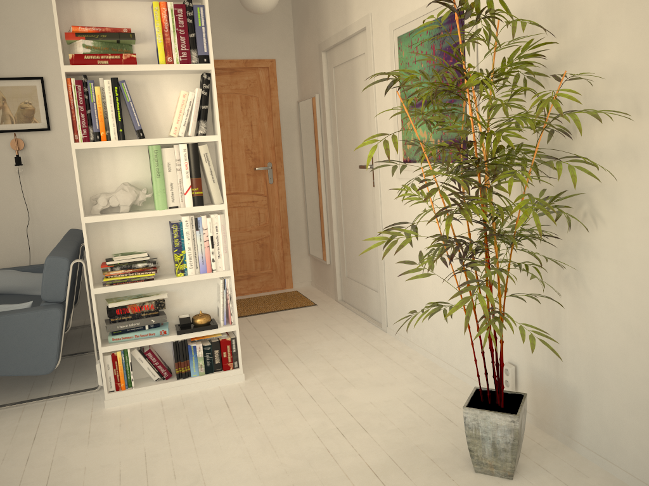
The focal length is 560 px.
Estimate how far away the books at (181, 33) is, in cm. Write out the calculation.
Opposite edges: (179, 3), (185, 63)
Physical size ≈ 31.0 cm
Size in the image = √((185 - 179)² + (63 - 3)²) = 60 px
Depth = focal length × physical size / size in the image = 560 × 31.0 / 60 = 289.3 cm
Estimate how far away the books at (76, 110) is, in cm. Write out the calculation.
Opposite edges: (72, 77), (81, 142)
Physical size ≈ 32.2 cm
Size in the image = √((81 - 72)² + (142 - 77)²) = 66 px
Depth = focal length × physical size / size in the image = 560 × 32.2 / 66 = 273.2 cm
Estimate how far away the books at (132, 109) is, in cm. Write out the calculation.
Opposite edges: (121, 80), (142, 139)
Physical size ≈ 31.5 cm
Size in the image = √((142 - 121)² + (139 - 80)²) = 63 px
Depth = focal length × physical size / size in the image = 560 × 31.5 / 63 = 280.0 cm
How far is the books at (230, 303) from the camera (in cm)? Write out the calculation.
Opposite edges: (227, 277), (232, 324)
Physical size ≈ 25.9 cm
Size in the image = √((232 - 227)² + (324 - 277)²) = 47 px
Depth = focal length × physical size / size in the image = 560 × 25.9 / 47 = 308.6 cm
